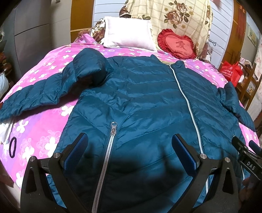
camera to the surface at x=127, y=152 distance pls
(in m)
0.142 m.
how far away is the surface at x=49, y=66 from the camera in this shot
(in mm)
360 mm.
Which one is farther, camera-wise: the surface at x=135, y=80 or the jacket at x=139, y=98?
The surface at x=135, y=80.
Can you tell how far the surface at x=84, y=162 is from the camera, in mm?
120 mm.
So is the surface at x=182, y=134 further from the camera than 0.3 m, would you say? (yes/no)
No.
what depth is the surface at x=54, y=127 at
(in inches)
6.6 in.
